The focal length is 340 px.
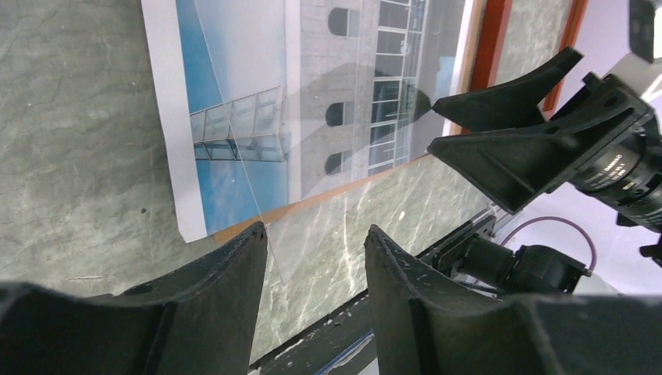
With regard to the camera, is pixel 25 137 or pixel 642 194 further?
pixel 642 194

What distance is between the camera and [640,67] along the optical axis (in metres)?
0.236

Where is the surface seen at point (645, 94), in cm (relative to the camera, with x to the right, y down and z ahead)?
(21.7, -6.5, 22.9)

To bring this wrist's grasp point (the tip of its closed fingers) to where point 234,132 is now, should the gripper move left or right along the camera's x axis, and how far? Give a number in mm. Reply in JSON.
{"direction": "left", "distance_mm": 49}

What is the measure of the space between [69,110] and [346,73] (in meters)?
0.163

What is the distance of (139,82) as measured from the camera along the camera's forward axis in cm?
15.3

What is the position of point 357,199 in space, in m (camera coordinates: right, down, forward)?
(0.025, 0.009, 0.301)

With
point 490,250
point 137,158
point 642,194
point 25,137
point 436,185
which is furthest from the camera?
point 490,250

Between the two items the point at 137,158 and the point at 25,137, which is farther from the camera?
the point at 137,158

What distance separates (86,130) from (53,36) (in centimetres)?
3.7

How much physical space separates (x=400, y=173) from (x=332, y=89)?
0.135 meters

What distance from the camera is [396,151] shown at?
0.313 metres

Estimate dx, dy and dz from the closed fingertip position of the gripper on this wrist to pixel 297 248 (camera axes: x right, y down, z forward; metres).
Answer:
(-0.020, 0.028, 0.116)

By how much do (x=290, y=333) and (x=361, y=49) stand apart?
23.9 cm

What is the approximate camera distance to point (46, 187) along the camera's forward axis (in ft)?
0.465

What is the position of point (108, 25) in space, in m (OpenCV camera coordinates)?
(-0.092, -0.068, 0.139)

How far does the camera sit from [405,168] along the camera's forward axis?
0.340 m

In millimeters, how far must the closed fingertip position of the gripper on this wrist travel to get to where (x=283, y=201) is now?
90

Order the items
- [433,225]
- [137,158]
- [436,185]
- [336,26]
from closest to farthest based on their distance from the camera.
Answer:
[137,158], [336,26], [436,185], [433,225]

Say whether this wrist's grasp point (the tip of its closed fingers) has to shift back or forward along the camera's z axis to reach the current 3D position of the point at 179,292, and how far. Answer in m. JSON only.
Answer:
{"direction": "back", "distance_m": 0.076}

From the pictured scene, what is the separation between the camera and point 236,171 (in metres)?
0.201

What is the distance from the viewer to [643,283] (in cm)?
61.6

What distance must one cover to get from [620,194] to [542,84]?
0.107 meters

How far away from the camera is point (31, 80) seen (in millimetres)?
128

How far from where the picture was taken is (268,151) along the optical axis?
0.215 metres

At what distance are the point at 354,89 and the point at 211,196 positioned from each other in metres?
0.128

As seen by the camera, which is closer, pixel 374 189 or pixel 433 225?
pixel 374 189
